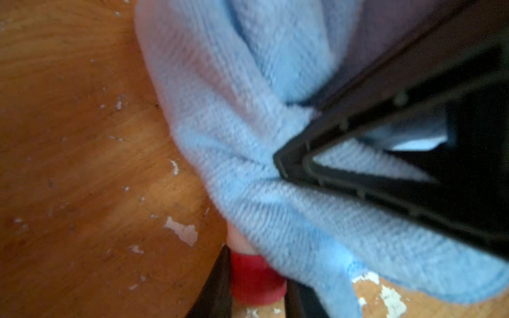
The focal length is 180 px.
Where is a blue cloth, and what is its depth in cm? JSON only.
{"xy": [237, 57], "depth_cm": 5.9}
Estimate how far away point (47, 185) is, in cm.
9.0
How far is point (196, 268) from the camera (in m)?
0.096
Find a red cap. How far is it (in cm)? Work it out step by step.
Pixel: (258, 286)
Endpoints: (231, 277), (285, 277)
Span in the image = 285 - 231 = 54 px
True span ≈ 2.2 cm
Distance from the camera = focal length * true span / span in the image = 180 * 2.2 / 54 = 7.3 cm
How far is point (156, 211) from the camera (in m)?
0.095
